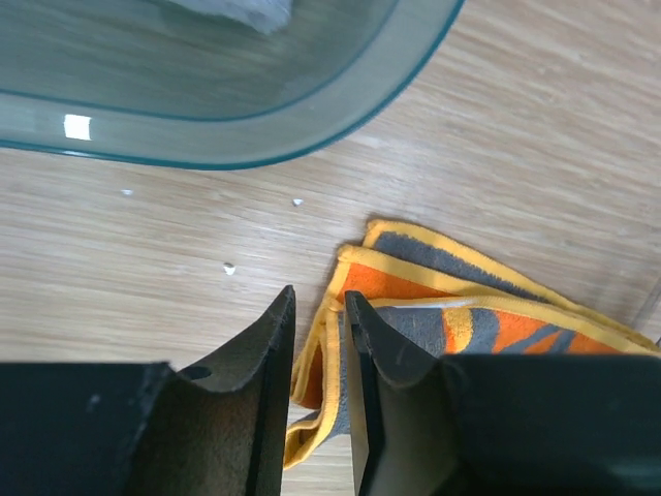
I need to know which of pixel column 548, row 164 and pixel column 165, row 118 is farther from the camera.
=> Pixel column 548, row 164 is the more distant one.
Tell me the distance from the viewpoint to pixel column 476, row 62.
=> It's 19.7 cm away.
Between pixel column 588, row 48 and pixel column 327, row 124, which is at greater depth?
=> Looks like pixel column 588, row 48.
If I drew a straight line from pixel column 476, row 62 to pixel column 165, row 118, how long would it be?
=> I get 15.5 cm.
Check if pixel column 353, row 303 is closer to camera than pixel column 381, row 203. Write 1 for yes and 0 for no.
=> 1
how far is it pixel column 548, row 164 to pixel column 327, row 124
=> approx 16.5 cm
